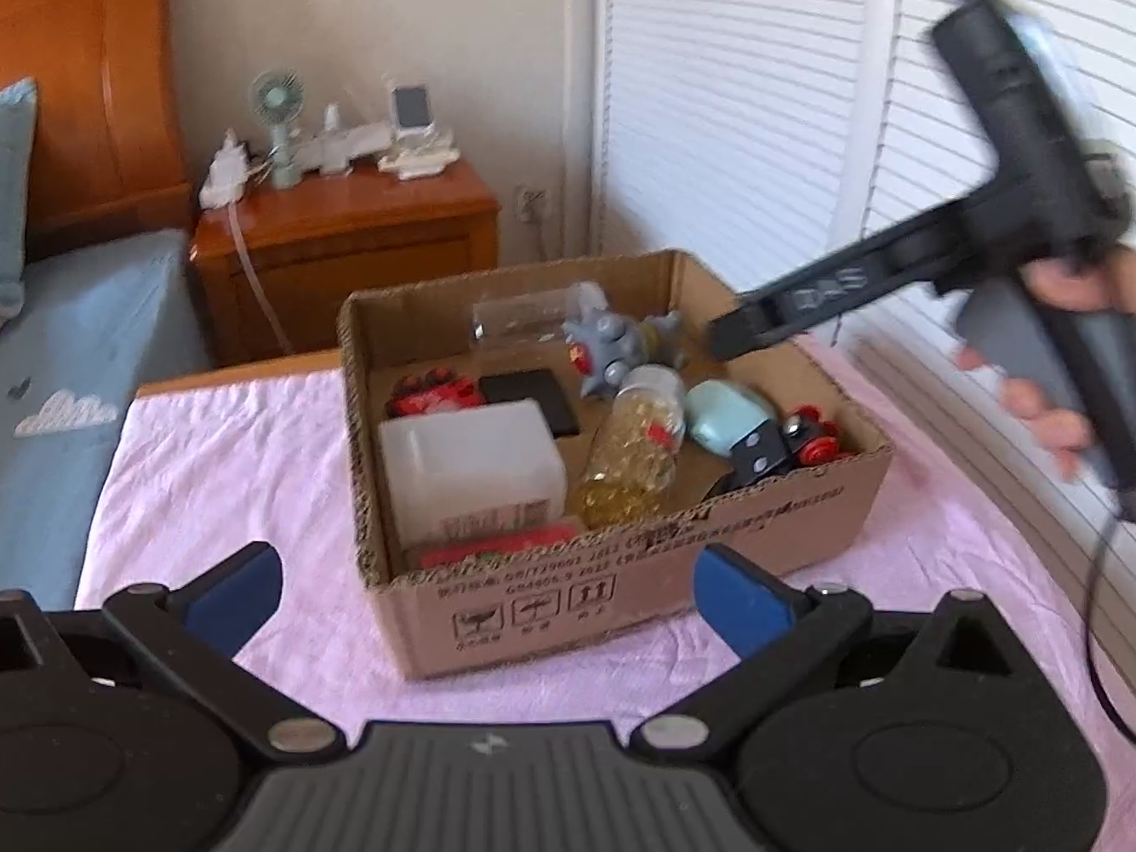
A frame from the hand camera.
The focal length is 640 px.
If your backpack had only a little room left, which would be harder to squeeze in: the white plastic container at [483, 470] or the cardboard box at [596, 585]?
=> the cardboard box
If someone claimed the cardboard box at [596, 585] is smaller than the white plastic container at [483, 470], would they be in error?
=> yes
